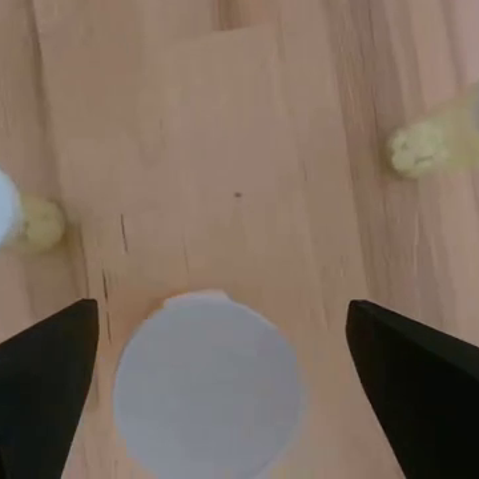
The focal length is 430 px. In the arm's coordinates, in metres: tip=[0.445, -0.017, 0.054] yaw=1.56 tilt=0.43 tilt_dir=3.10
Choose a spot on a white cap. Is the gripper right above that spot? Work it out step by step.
White cap: at (206, 387)
Spot straight below the gripper: (229, 317)
Gap right in the picture ~ -0.006 m
Gap up in the picture ~ -0.015 m
Picture right, in the arm's axes = (cos(yaw), sin(yaw)) = (cos(1.56), sin(1.56)) = (0.011, 1.000)
Picture up, in the arm's axes = (-sin(yaw), cos(yaw)) = (-1.000, 0.011)
Move = gap right * picture right + gap up * picture up = -0.006 * (0.011, 1.000) + (-0.015) * (-1.000, 0.011) = (0.015, -0.006) m
New position = tip + move = (0.445, -0.017) + (0.015, -0.006) = (0.460, -0.023) m
Length of the move = sqrt(0.015**2 + (-0.006)**2) = 0.016 m
Lined up (within 0.02 m)? 0.016 < 0.02, so yes
